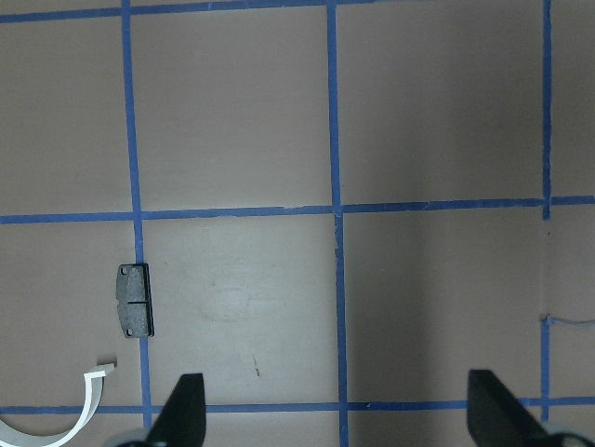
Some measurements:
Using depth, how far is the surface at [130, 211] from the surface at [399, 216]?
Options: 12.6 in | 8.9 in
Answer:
12.6 in
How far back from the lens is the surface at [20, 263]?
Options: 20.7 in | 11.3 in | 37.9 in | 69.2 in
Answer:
20.7 in
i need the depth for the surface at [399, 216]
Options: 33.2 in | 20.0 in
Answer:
20.0 in
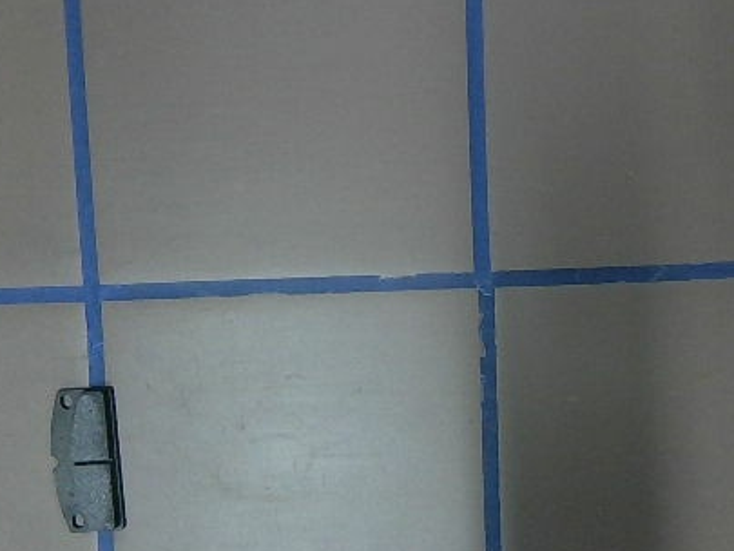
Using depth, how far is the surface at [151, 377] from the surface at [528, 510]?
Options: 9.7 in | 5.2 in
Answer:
9.7 in
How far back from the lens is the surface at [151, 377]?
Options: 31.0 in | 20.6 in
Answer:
20.6 in
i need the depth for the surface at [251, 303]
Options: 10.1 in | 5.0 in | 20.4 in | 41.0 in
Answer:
20.4 in
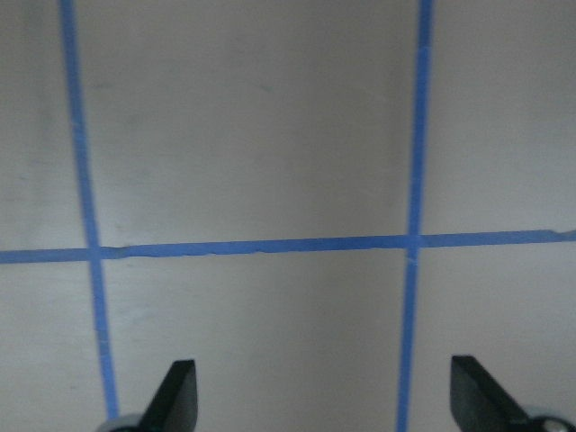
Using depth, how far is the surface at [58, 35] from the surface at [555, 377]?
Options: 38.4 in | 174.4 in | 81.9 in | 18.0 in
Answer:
18.0 in
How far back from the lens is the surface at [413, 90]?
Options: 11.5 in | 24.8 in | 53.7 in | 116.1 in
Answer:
11.5 in
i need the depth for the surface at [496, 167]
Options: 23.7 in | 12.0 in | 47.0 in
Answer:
12.0 in
